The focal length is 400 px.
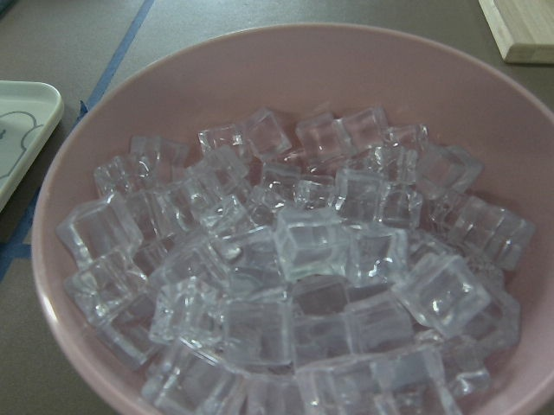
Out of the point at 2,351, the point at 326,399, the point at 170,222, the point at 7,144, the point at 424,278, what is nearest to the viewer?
the point at 326,399

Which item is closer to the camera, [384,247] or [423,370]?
[423,370]

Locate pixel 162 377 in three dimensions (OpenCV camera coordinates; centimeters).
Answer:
(-3.7, 5.4, 13.0)

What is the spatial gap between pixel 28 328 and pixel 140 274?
0.109 metres

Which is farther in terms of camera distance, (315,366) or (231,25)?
(231,25)

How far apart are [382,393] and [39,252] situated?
0.123m

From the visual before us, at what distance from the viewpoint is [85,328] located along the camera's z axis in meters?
0.131

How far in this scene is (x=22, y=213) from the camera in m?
0.263

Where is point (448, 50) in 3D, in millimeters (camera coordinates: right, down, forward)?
(82, -76, 192)

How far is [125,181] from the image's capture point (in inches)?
7.13

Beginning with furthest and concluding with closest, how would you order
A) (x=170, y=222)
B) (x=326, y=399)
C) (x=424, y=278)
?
1. (x=170, y=222)
2. (x=424, y=278)
3. (x=326, y=399)

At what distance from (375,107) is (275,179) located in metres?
0.071

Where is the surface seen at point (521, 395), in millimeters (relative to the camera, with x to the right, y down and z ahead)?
(68, 52, 112)

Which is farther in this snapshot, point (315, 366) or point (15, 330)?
point (15, 330)

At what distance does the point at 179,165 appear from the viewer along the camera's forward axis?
8.05 inches

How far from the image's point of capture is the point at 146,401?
0.394 feet

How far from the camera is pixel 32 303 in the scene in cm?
22.5

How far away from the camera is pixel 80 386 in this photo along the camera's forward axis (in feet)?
0.652

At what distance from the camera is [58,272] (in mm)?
138

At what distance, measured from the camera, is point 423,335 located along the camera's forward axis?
0.146m

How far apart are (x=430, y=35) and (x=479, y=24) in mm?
54

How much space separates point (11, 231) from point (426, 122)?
258 millimetres

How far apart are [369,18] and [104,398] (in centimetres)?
39.6
